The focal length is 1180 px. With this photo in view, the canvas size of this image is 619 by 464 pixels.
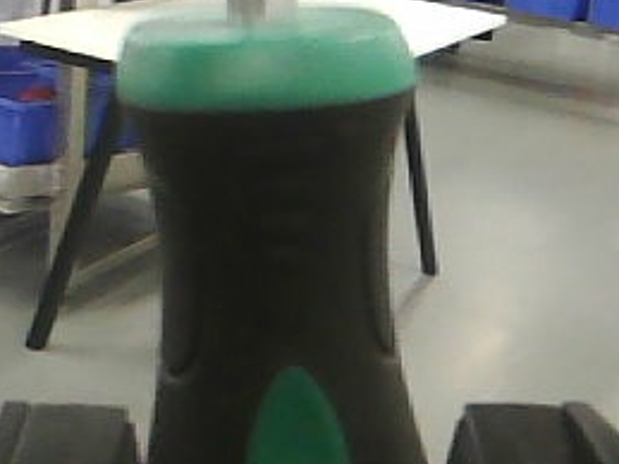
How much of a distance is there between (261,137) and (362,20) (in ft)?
0.069

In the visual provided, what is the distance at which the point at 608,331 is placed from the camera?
2887 millimetres

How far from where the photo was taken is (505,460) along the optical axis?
0.101m

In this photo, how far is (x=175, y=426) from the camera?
0.102 metres

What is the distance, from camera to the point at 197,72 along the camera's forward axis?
9.5cm

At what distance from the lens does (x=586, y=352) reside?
2766mm

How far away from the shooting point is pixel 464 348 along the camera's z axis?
2.726m

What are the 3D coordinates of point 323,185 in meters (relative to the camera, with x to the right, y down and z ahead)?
(0.001, -0.004, 0.098)

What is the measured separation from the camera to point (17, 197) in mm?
2526

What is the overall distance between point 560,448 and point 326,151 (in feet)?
0.106

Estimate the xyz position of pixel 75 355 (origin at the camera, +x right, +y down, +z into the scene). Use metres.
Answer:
(-0.490, 0.258, 2.493)

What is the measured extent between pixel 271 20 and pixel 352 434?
0.035 m

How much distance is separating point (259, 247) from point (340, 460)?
0.75 inches

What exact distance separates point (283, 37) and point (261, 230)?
0.053 feet

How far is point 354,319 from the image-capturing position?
103 millimetres

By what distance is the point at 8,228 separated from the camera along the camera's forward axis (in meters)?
3.080

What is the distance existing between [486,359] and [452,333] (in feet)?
0.444

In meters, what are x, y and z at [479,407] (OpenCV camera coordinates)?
(0.015, 0.016, 0.108)
